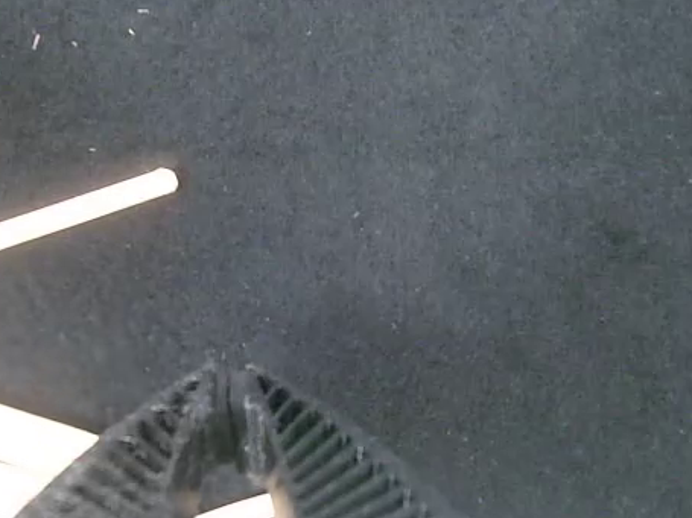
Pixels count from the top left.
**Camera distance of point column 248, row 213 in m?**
That's 0.159 m.

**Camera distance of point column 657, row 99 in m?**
That's 0.176 m.

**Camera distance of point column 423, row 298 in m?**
That's 0.162 m.

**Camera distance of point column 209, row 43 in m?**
That's 0.164 m.

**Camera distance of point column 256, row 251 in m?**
That's 0.158 m.

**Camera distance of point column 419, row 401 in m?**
That's 0.158 m.

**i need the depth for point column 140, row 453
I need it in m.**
That's 0.101 m.

